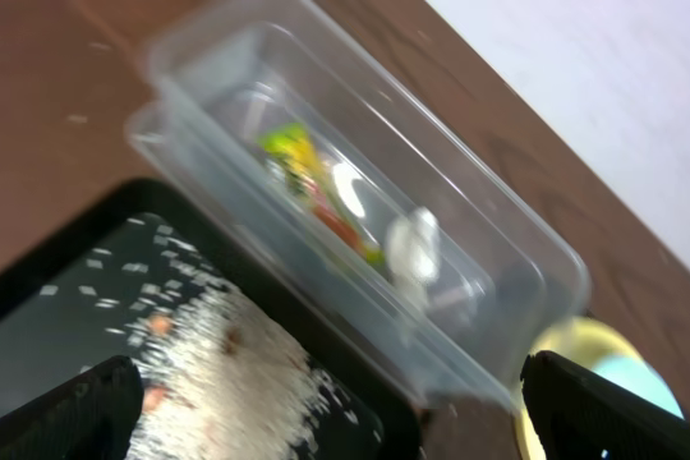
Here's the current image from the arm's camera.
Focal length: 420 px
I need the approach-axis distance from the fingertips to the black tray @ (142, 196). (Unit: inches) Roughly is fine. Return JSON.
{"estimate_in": 8}
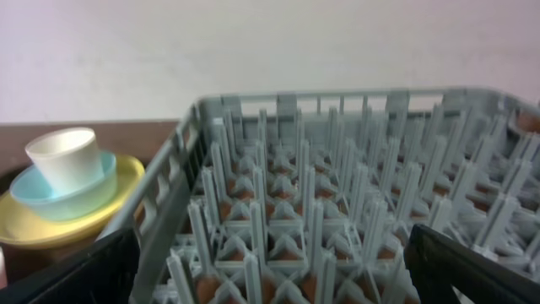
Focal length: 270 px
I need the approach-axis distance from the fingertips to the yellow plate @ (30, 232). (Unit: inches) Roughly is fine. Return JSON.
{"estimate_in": 7}
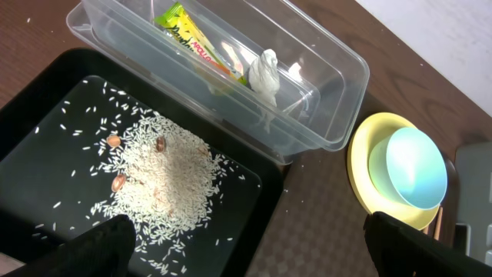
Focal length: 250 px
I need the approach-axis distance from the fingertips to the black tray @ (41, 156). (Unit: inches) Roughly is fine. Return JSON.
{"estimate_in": 6}
